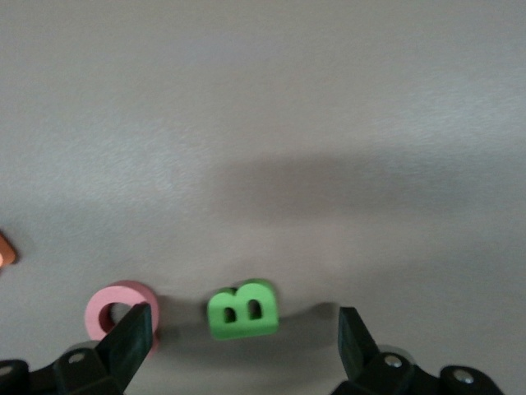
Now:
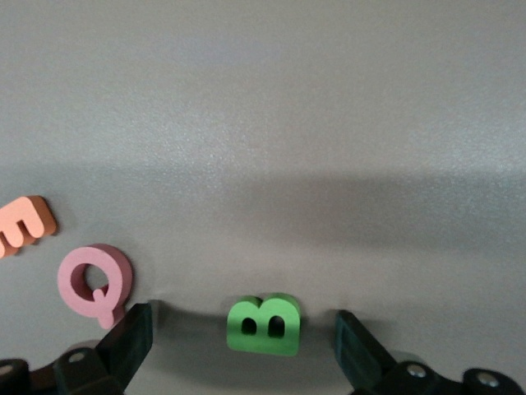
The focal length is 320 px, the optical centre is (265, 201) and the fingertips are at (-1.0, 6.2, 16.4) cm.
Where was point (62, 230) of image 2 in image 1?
[21, 256]
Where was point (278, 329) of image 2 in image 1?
[255, 311]
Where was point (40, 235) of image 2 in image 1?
[1, 266]
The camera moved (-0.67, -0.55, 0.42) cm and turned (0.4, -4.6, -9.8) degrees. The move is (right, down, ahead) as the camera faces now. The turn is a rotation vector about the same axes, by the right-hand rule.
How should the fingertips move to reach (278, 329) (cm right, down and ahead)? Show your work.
In image 1: (255, 311)
Lens distortion: small
Without the rotation = (255, 311) rotated by (-0.4, 4.6, 9.8) degrees = (262, 312)
Disparity in y = 312 − 329 = -17 px
Pixels from centre = 312 − 201 = 111 px
Depth = (focal length × move down − pixels from centre × move ahead) ÷ disparity = (320 × (-0.55) − 111 × 0.42) ÷ (-17) = (-176 − 46.62) ÷ (-17) = -222.62 ÷ (-17) = 13.1 cm
Right of the camera = (x − centre x) × depth ÷ focal length = (278 − 265) × 13.1 ÷ 320 = 0.5 cm
Down from the camera = (y − centre y) × depth ÷ focal length = (329 − 201) × 13.1 ÷ 320 = 5.2 cm
From the fingertips = (right, down, depth) − fingertips = (0.5, 5.2, 13.1) − (-1.0, 6.2, 16.4) = (1.5, -1.0, -3.3) cm
Between the fingers? maybe
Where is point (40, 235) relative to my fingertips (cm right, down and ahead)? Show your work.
In image 1: (1, 266)
Lens distortion: small
Without the rotation = (1, 266) rotated by (-0.4, 4.6, 9.8) degrees = (35, 223)
Disparity in y = 223 − 235 = -12 px
Pixels from centre = 223 − 201 = 22 px
Depth = (focal length × move down − pixels from centre × move ahead) ÷ disparity = (320 × (-0.55) − 22 × 0.42) ÷ (-12) = (-176 − 9.24) ÷ (-12) = -185.24 ÷ (-12) = 15.4 cm
Right of the camera ≈ -11.0 cm
Down from the camera ≈ 1.7 cm
From the fingertips = (right, down, depth) − fingertips = (-11.0, 1.7, 15.4) − (-1.0, 6.2, 16.4) = (-10.0, -4.5, -1.0) cm
Between the fingers? no
